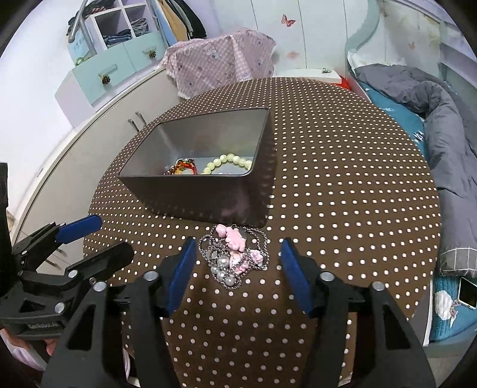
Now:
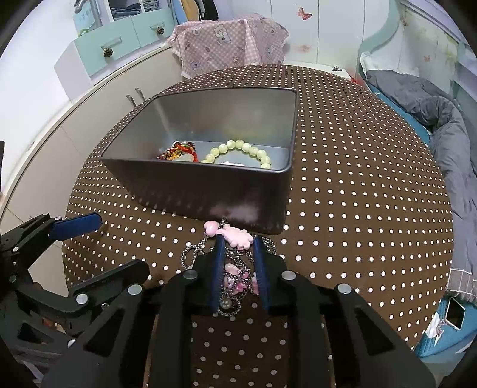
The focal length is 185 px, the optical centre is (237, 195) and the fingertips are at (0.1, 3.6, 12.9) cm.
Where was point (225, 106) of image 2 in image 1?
[216, 127]
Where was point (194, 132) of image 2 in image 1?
[194, 151]
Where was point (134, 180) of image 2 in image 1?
[147, 194]
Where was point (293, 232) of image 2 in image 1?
[275, 222]
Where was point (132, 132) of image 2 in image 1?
[142, 154]
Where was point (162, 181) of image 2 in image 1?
[168, 191]
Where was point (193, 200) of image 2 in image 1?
[194, 205]
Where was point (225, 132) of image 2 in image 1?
[218, 149]
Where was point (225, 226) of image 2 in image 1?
[220, 225]
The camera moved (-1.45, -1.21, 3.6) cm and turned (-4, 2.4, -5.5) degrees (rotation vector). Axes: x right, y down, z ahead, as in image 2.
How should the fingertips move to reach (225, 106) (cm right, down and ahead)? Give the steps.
In image 1: (216, 127)
Lens distortion: too large to triangulate
Depth by eye ≈ 15.2 cm
Right of the camera ≈ -1.0 cm
Down from the camera ≈ -8.0 cm
Offset = (right, down, depth) − fingertips = (-1.0, -8.0, 15.2) − (0.1, 3.6, 12.9) = (-1.1, -11.6, 2.3) cm
Between the fingers? no
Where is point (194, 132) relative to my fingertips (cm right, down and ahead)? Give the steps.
In image 1: (194, 151)
Lens distortion: small
With the camera's turn undone = (194, 151) rotated by (4, -2.4, 5.5) degrees = (190, 132)
Disparity in x = 190 − 194 = -4 px, too small to triangulate
Depth by eye ≈ 19.2 cm
Right of the camera ≈ -4.7 cm
Down from the camera ≈ -6.9 cm
Offset = (right, down, depth) − fingertips = (-4.7, -6.9, 19.2) − (0.1, 3.6, 12.9) = (-4.8, -10.5, 6.3) cm
Between the fingers? no
